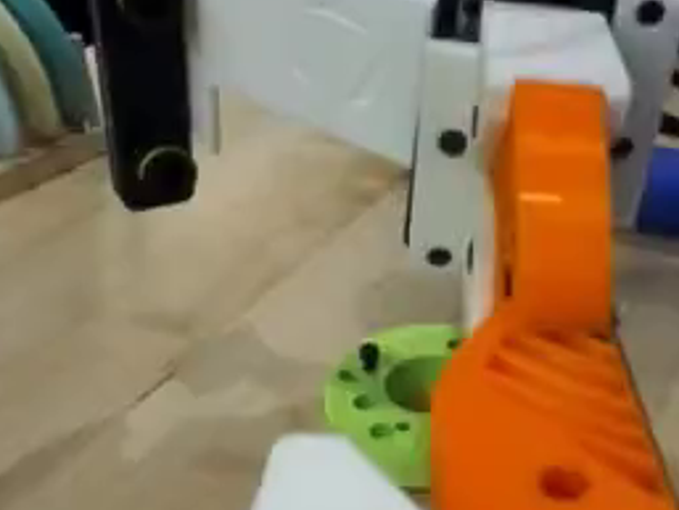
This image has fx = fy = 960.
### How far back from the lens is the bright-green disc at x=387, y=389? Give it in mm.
approx. 412 millimetres

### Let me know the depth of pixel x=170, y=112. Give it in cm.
approx. 35.0 centimetres

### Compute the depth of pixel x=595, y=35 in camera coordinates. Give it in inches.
approx. 8.9 inches

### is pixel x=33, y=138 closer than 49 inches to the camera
yes

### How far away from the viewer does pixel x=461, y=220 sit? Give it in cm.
approx. 27.2 centimetres

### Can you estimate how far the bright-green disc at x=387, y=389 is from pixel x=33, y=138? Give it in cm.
approx. 30.9 centimetres

